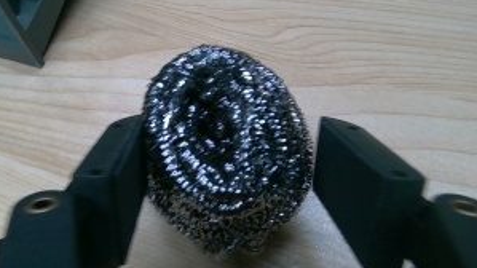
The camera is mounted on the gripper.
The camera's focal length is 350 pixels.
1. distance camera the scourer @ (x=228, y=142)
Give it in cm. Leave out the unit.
8.8
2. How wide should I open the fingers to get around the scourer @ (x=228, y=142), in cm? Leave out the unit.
5.1
